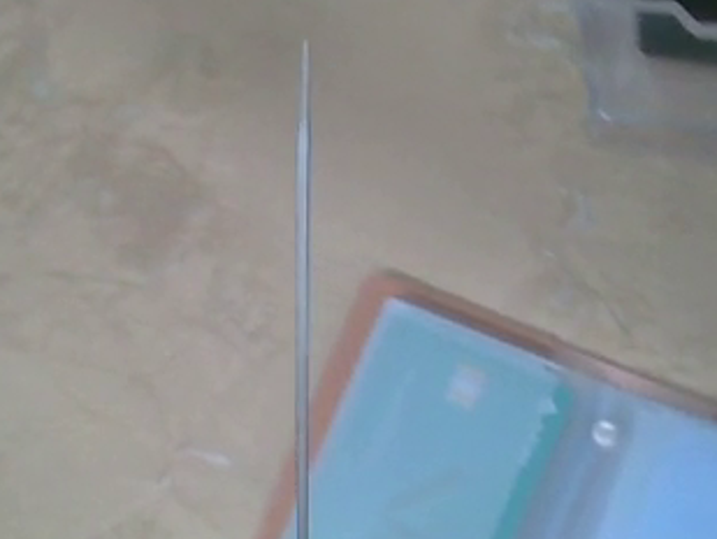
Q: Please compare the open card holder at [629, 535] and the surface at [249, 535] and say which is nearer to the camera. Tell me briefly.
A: Going with the open card holder at [629, 535].
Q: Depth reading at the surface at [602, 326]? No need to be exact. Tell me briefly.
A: Approximately 24 centimeters.
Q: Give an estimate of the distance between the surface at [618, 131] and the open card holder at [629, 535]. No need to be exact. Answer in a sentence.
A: I'd say 11 centimeters.
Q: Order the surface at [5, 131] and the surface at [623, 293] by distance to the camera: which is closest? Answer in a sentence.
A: I'd say the surface at [623, 293].
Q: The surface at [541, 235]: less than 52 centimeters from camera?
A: Yes
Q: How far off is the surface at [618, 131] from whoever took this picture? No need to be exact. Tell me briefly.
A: Estimated at 25 centimeters.
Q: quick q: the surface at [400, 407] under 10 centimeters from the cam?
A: No
